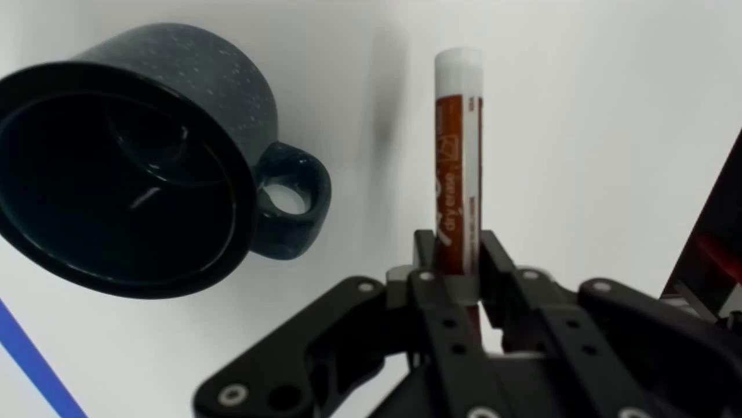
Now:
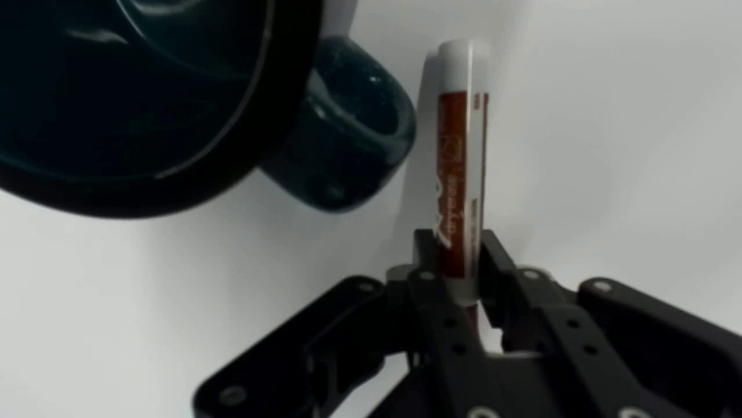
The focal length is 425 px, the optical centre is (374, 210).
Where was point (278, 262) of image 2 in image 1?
[275, 282]
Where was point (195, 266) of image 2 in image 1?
[221, 300]
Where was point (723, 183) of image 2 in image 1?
[535, 157]
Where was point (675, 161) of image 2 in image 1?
[500, 153]
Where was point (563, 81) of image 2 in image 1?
[413, 128]
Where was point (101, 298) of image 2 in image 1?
[163, 339]
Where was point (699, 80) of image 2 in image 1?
[493, 106]
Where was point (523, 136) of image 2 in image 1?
[402, 164]
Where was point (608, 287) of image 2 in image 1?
on the gripper
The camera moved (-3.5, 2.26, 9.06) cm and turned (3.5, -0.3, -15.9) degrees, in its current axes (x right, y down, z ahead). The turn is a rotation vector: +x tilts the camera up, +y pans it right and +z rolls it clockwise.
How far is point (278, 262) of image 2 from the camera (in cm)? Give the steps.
Match in image 1: (275, 282)
Lens distortion: small
Corrected for the turn = (275, 282) rotated by (-3.5, 0.3, 15.9) degrees = (257, 279)
Parallax in x = 257 - 278 = -21 px
Pixels from centre = 257 - 374 = -117 px
Depth = (focal length * move right - pixels from centre * move ahead) / parallax = (425 * (-3.5) - (-117) * 9.06) / (-21) = (-1487.5 - (-1060.02)) / (-21) = -427.48 / (-21) = 20.4 cm
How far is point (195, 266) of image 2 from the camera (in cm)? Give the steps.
Match in image 1: (221, 300)
Lens distortion: small
Corrected for the turn = (221, 300) rotated by (-3.5, 0.3, 15.9) degrees = (199, 281)
Parallax in y = 281 - 266 = 15 px
Pixels from centre = 281 - 210 = 71 px
Depth = (focal length * move down - pixels from centre * move ahead) / parallax = (425 * 2.26 - 71 * 9.06) / 15 = (960.5 - 643.26) / 15 = 317.24 / 15 = 21.1 cm
